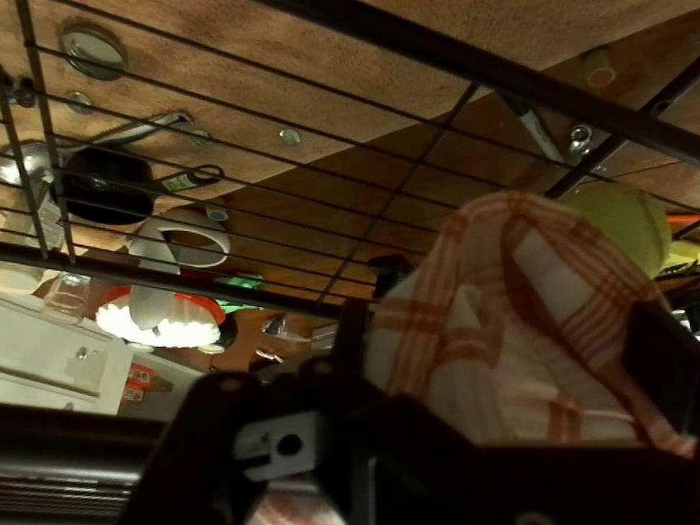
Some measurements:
<question>what is distance of point (375,469) to the camera</question>
<answer>Depth: 9.8 cm.</answer>
<question>What distance is point (68,426) from the camera at?</question>
<answer>Roughly 12.3 cm.</answer>
<question>Camera-to-point (259,214) range?</question>
<answer>58.3 cm or so.</answer>
<question>Is point (396,92) nearer the camera than point (269,176) is?</question>
<answer>Yes</answer>
<question>If you stretched a string from point (259,214) straight to point (269,176), how long would it be?</question>
<answer>Just about 6.5 cm.</answer>
